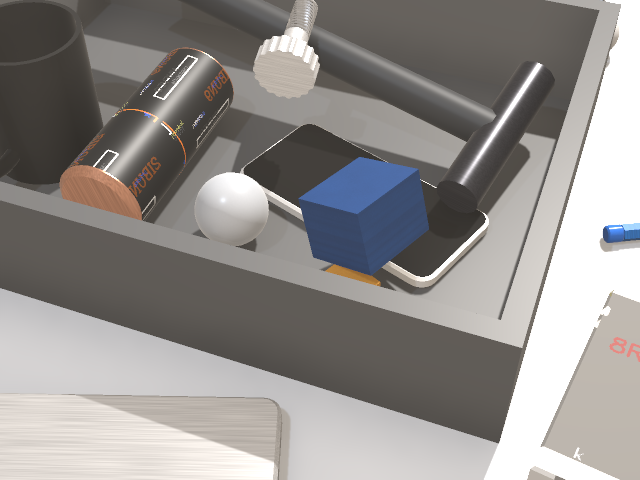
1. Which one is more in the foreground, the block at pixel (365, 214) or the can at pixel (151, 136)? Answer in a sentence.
Comparing the block at pixel (365, 214) and the can at pixel (151, 136), the smaller distance from the camera belongs to the block.
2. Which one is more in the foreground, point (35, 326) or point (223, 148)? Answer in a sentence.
Comparing point (35, 326) and point (223, 148), the smaller distance from the camera belongs to point (35, 326).
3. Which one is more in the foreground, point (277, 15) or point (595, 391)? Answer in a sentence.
Comparing point (277, 15) and point (595, 391), the smaller distance from the camera belongs to point (595, 391).
